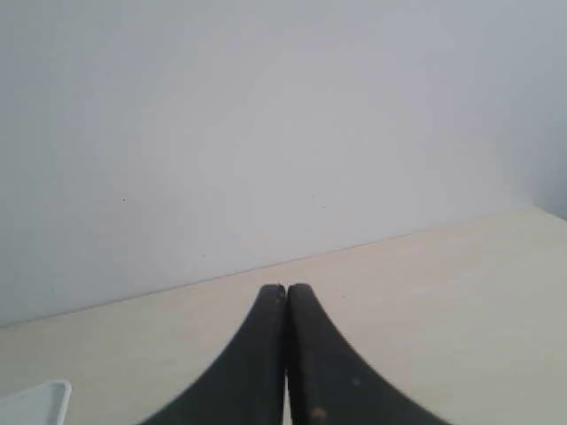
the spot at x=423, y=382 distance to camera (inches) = 16
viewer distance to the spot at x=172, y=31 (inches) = 24
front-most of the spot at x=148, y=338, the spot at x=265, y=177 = spot at x=148, y=338
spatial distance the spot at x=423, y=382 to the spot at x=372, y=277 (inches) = 9
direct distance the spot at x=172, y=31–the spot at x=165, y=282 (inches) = 16
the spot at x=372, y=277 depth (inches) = 25
